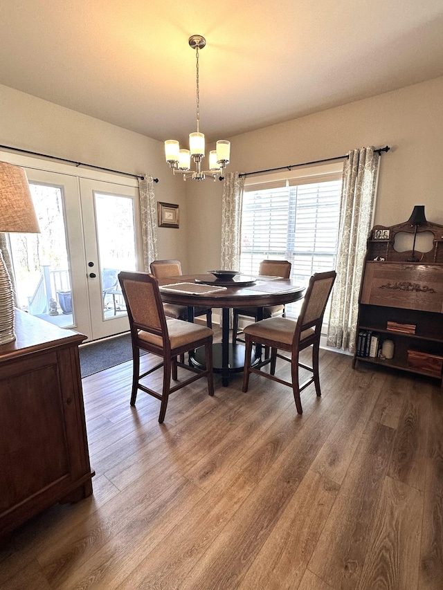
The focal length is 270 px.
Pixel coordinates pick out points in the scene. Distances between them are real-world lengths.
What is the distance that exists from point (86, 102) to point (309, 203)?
2.68 metres

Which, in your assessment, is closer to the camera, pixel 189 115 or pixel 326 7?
pixel 326 7

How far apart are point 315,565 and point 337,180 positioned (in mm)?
3223

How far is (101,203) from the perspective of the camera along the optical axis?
342 cm

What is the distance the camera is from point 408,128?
2637 mm

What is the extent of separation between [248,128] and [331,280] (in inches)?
102

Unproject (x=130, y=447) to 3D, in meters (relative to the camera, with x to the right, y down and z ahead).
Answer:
(-0.55, 0.93, 1.66)

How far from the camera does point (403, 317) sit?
2779 millimetres

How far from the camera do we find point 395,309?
110 inches

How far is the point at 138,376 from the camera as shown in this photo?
6.73 feet

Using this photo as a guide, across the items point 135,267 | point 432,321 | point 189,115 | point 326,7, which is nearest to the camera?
point 326,7

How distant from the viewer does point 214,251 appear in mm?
4316

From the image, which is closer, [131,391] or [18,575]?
[18,575]

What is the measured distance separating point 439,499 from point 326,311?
7.41 ft

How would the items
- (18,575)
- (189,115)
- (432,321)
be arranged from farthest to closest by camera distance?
(189,115), (432,321), (18,575)

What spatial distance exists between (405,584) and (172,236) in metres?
4.15

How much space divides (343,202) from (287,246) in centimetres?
83

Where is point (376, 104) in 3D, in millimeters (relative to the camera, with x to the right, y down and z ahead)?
(1570, -1931, 2768)

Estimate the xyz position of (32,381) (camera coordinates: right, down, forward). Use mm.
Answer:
(-743, 340, 1075)

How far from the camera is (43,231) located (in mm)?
2926

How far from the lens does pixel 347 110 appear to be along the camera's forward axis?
294cm

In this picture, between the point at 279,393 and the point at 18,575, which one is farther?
the point at 279,393

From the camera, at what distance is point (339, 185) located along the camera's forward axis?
3.08 meters
